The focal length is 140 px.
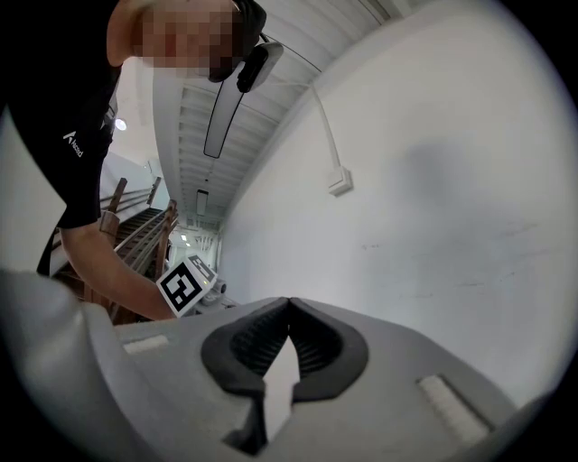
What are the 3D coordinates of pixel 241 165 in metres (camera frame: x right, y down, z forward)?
(-0.797, -1.048, 2.079)

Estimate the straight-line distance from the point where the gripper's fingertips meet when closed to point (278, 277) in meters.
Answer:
0.737

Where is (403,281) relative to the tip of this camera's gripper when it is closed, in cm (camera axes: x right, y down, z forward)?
(30.8, 8.7, 18.0)

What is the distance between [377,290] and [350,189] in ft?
1.193

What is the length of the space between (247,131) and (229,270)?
199.7cm

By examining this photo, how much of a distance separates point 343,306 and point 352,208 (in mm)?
348

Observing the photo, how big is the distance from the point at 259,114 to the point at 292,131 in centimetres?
64.6

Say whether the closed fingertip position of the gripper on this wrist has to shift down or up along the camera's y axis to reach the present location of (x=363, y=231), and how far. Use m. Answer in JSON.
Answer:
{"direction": "up", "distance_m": 0.043}

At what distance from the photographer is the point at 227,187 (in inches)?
103.83

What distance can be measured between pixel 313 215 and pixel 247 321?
60.6 centimetres

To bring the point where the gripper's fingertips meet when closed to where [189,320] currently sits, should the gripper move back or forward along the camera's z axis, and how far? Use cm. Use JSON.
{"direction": "back", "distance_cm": 5.3}

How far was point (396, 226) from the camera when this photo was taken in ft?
1.091

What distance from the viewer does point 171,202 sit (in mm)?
2450

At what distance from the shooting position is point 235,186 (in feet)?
8.594

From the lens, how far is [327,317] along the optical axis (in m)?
0.070

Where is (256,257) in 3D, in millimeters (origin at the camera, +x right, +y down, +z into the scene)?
(-279, 249, 1132)

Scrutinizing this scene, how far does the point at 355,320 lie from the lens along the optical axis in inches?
2.48

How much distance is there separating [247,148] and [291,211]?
1.547 metres

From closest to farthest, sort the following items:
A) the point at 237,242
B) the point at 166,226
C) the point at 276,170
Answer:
the point at 276,170
the point at 237,242
the point at 166,226

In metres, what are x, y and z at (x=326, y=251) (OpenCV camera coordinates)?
(0.150, 0.092, 0.538)

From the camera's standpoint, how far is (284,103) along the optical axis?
1.170 metres

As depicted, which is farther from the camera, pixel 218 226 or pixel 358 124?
pixel 218 226

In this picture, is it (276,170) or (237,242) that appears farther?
(237,242)

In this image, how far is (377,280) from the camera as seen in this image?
1.134 ft

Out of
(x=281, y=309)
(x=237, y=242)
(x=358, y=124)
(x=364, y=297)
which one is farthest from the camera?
(x=237, y=242)

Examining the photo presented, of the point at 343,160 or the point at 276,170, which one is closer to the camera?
the point at 343,160

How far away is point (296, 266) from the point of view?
2.224 ft
